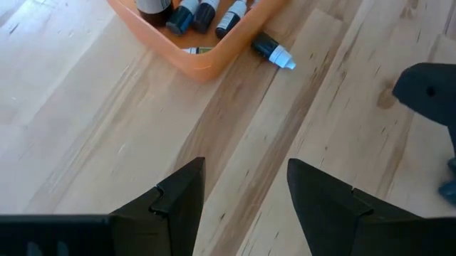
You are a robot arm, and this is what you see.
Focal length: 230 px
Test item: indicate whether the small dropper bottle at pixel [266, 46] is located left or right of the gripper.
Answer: Right, as far as I can tell.
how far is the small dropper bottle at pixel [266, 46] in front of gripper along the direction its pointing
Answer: The small dropper bottle at pixel [266, 46]: 14.2 centimeters.
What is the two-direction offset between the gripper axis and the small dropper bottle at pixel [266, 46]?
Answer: Move 2.6 centimeters right and 5.6 centimeters up.
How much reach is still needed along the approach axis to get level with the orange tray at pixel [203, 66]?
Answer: Something like 10.4 centimeters.
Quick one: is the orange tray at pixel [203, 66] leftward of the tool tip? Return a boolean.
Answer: true
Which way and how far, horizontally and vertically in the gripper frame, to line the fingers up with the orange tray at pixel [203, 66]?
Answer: You'd move 3.3 centimeters left and 4.0 centimeters up.
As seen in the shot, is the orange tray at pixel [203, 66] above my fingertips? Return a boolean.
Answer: True.
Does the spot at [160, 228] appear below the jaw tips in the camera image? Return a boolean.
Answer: True.
